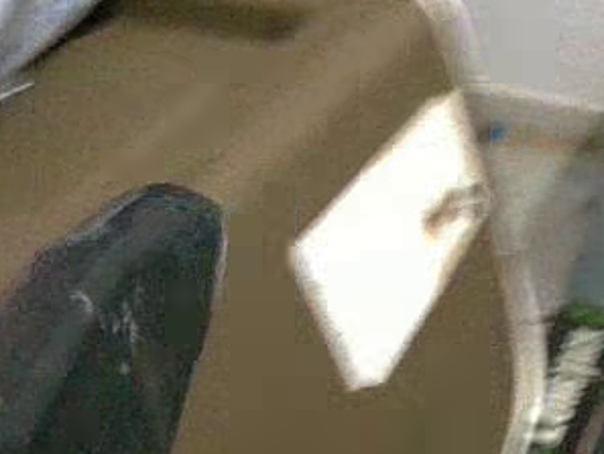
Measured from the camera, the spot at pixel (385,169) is 28.0 cm away.
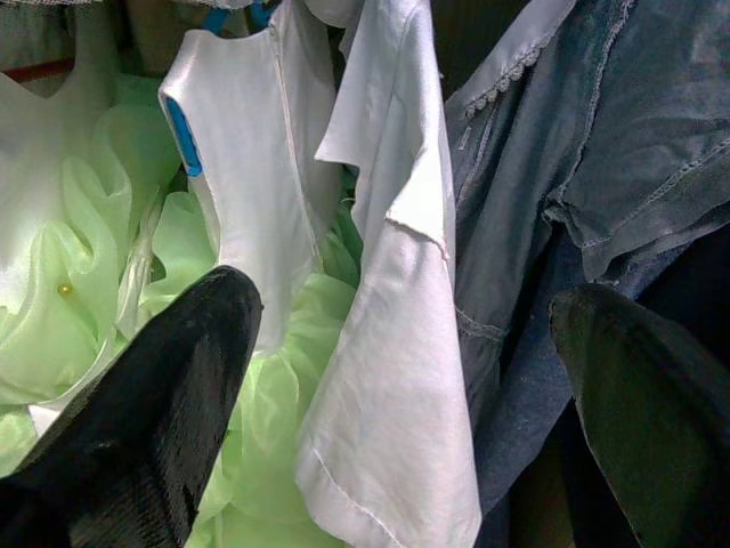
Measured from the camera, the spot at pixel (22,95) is 25.5 cm away.
